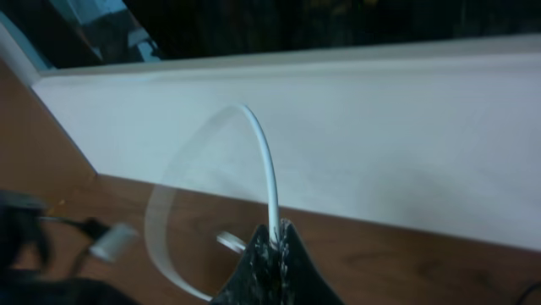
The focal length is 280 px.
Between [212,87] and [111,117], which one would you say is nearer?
[212,87]

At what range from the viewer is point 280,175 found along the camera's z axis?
64.0 centimetres

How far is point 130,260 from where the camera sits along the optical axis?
0.676 meters

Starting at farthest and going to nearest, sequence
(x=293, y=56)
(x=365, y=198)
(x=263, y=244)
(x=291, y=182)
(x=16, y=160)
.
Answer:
1. (x=16, y=160)
2. (x=291, y=182)
3. (x=365, y=198)
4. (x=293, y=56)
5. (x=263, y=244)

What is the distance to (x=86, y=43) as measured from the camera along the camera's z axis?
0.693 m

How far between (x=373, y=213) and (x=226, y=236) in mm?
350

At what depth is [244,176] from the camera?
693mm

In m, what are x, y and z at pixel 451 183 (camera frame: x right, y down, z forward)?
(0.330, 0.058, 0.488)

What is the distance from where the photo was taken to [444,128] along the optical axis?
43.1 centimetres

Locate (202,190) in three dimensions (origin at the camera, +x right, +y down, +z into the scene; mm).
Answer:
(-192, 114, 808)

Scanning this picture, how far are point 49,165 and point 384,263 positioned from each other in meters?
1.004

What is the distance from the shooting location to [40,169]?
0.852 metres

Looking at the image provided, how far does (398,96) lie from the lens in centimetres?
42.7

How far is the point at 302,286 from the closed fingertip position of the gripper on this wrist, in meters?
0.040

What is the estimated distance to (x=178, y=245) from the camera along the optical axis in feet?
2.246

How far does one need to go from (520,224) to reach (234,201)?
612 mm

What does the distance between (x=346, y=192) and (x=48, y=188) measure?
0.921 m

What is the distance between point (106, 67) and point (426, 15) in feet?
2.333

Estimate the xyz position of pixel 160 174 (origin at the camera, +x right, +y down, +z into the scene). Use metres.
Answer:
(-0.331, 0.073, 0.842)

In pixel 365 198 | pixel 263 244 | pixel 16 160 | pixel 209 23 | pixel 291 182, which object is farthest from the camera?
pixel 16 160

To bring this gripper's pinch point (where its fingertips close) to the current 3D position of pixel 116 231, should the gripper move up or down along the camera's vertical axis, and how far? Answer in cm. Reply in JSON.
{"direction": "down", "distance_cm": 6.0}

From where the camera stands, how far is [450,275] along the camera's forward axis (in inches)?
19.80

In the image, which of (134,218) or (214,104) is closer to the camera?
(214,104)

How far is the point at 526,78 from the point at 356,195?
0.336m

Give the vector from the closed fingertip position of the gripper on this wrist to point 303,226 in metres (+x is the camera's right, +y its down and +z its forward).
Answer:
(0.086, 0.144, 0.559)

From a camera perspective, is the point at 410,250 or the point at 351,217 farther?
the point at 351,217

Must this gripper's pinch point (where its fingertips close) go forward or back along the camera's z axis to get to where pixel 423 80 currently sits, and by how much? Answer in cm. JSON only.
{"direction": "forward", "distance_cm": 30.4}
